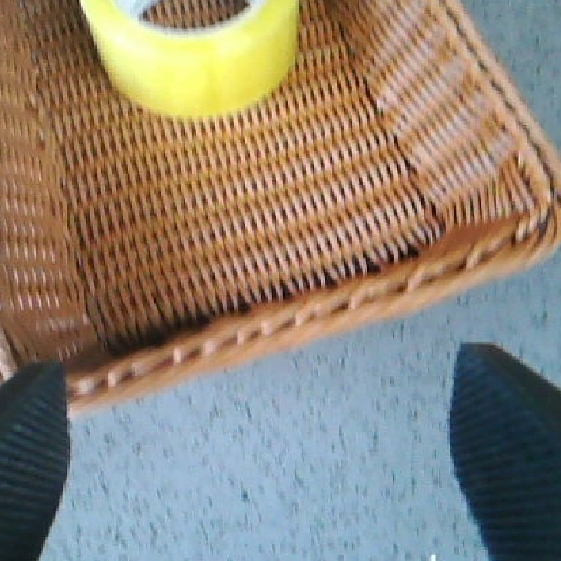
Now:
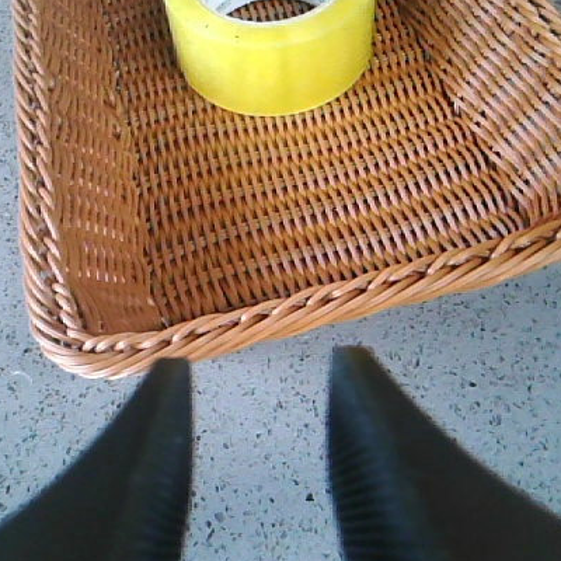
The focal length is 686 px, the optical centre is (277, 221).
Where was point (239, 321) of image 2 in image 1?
[172, 359]
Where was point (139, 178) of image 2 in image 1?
[67, 188]
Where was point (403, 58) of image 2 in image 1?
[328, 52]
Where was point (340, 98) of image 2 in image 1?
[266, 98]
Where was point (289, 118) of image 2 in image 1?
[217, 120]
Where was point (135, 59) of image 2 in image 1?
[55, 55]
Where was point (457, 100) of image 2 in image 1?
[380, 100]
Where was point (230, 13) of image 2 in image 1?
[152, 5]
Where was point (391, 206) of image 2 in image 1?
[318, 214]
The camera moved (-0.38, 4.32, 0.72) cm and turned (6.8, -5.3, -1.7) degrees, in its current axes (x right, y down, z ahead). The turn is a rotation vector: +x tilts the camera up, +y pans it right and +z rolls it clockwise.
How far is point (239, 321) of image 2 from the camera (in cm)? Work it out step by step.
Match in image 1: (172, 359)
Lens distortion: small
Corrected for the turn = (172, 359) rotated by (-6.8, 5.3, 1.7) degrees = (229, 442)
Disparity in y = 442 - 321 = 121 px
Pixels from centre = 442 - 221 = 221 px
Depth = (focal length * move down - pixels from centre * move ahead) / disparity = (686 * 4.32 - 221 * 0.72) / 121 = (2963.52 - 159.12) / 121 = 2804.4 / 121 = 23.2 cm
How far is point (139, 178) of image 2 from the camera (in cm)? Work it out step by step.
Match in image 1: (67, 188)
Lens distortion: small
Corrected for the turn = (67, 188) rotated by (-6.8, 5.3, 1.7) degrees = (134, 264)
Disparity in y = 264 - 178 = 86 px
Pixels from centre = 264 - 221 = 43 px
Depth = (focal length * move down - pixels from centre * move ahead) / disparity = (686 * 4.32 - 43 * 0.72) / 86 = (2963.52 - 30.96) / 86 = 2932.56 / 86 = 34.1 cm
